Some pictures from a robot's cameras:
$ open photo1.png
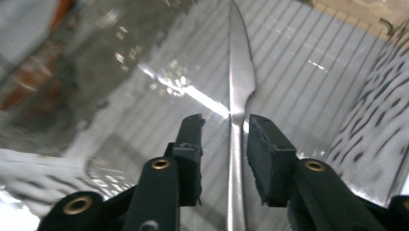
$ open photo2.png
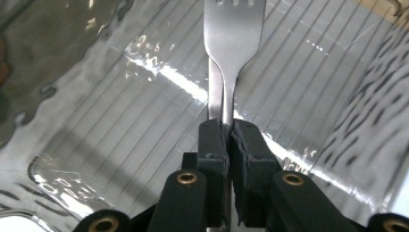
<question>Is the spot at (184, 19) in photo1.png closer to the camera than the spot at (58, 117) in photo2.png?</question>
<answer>no</answer>
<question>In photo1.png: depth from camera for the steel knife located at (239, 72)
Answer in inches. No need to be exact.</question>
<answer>around 7 inches</answer>
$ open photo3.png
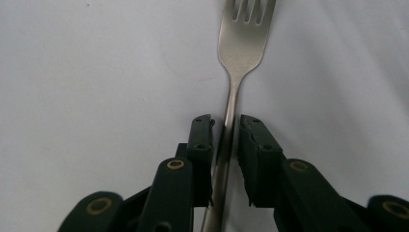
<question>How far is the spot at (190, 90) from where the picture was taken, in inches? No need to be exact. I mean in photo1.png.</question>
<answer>around 7 inches</answer>
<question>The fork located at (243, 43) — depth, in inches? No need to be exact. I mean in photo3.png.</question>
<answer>around 4 inches</answer>
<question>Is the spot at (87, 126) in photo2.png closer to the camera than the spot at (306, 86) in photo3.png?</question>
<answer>no</answer>
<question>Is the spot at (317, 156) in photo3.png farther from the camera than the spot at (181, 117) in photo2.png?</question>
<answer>no</answer>
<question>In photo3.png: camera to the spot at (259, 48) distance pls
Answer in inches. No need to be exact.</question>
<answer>around 4 inches</answer>
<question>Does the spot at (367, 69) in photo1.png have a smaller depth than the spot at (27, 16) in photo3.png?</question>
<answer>no</answer>
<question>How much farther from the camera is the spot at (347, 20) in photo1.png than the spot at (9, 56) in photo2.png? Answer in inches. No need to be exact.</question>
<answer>3 inches</answer>
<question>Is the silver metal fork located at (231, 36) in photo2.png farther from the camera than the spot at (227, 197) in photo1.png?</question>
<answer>no</answer>
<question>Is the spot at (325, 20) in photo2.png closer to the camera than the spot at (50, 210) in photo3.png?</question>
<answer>no</answer>
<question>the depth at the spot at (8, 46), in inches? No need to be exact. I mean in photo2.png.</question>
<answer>around 5 inches</answer>
